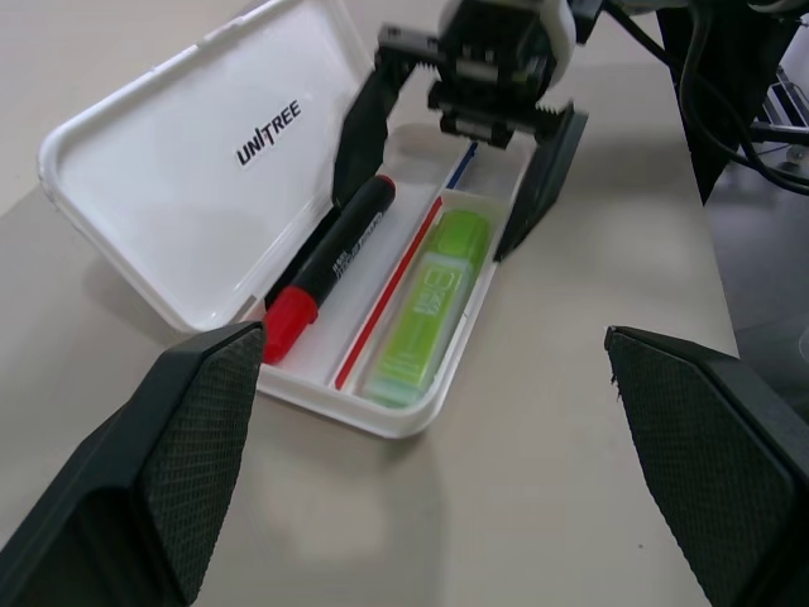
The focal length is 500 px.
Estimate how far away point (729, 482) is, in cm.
6.6
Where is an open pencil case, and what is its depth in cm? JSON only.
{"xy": [191, 189], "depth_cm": 19.6}
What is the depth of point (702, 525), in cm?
7.1
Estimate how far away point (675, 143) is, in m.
0.315
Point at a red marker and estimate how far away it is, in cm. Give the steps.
Position in the image: (330, 267)
Opposite edges: (308, 257), (338, 278)
Span in the image = √((338 - 308)² + (278 - 257)²) = 37 px
Physical span ≈ 1.6 cm
Depth = focal length × physical span / span in the image = 500 × 1.6 / 37 = 21.6 cm
